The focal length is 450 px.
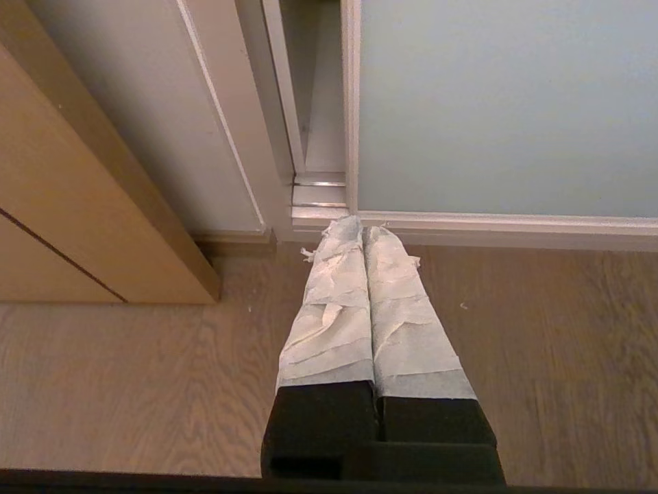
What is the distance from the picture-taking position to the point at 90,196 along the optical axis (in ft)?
1.451

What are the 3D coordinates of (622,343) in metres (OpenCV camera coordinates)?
(0.464, 0.153, 0.713)

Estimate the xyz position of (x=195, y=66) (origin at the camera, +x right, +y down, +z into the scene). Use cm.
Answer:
(-13.3, -17.9, 44.2)

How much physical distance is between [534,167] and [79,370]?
2.511ft

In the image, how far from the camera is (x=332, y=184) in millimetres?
780

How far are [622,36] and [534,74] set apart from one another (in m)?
0.078

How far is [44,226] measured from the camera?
1.652 feet

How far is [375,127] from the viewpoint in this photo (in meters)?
0.553

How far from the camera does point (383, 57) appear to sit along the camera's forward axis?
1.506 ft

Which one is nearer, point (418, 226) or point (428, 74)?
point (428, 74)

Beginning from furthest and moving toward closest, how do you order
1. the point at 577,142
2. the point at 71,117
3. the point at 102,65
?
the point at 577,142 → the point at 102,65 → the point at 71,117

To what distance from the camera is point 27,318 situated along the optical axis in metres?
0.766

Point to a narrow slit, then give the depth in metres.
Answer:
(319, 103), 0.845 metres

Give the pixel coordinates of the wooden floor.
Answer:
(597, 357)

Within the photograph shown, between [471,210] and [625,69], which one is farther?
[471,210]

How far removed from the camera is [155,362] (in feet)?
2.374

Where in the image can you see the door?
[549,103]

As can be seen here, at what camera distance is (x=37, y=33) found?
31.2 centimetres

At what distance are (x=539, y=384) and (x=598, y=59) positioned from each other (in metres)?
0.464

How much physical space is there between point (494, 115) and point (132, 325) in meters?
0.642

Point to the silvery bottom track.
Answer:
(319, 192)
